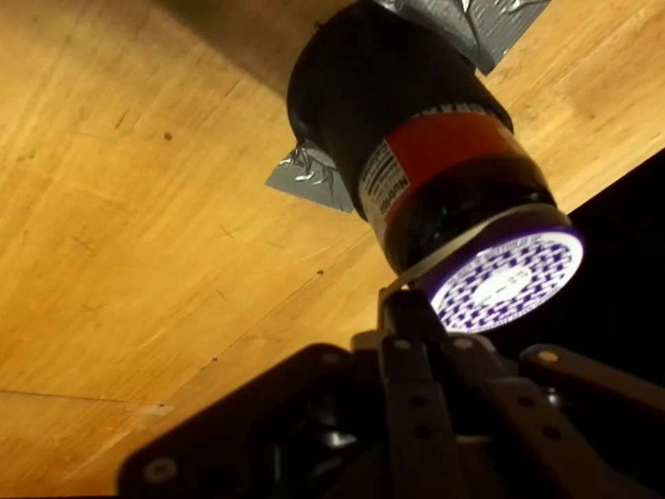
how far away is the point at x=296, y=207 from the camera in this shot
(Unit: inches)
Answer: 13.0 inches
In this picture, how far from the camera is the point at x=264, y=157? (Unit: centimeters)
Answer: 28.9 centimeters
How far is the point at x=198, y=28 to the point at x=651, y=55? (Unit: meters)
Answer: 0.276 meters
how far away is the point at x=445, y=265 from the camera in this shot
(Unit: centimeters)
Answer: 18.1 centimeters
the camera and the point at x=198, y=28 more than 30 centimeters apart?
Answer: no
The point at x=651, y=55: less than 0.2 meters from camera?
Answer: no
